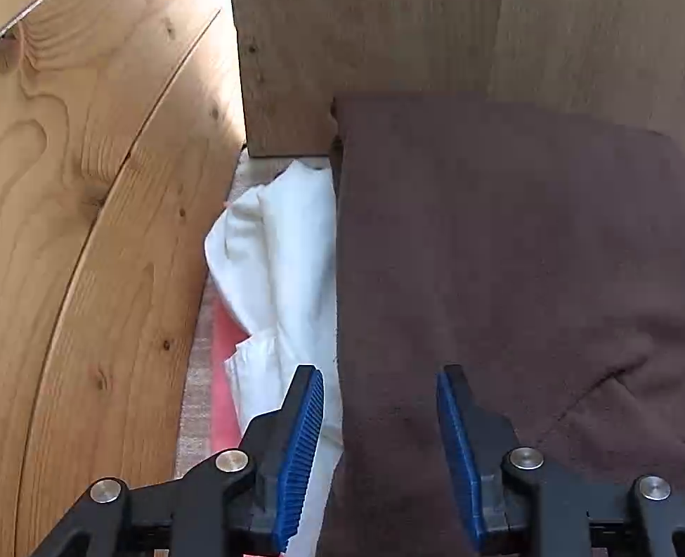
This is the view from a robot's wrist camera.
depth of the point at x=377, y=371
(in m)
0.148 metres
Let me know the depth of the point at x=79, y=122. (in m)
0.137 metres
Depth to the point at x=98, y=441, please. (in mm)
139 millimetres
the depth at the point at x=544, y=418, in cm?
14.1 centimetres
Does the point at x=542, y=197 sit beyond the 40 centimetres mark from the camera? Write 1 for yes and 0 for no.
0
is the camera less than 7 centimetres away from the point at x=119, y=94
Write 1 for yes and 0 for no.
0
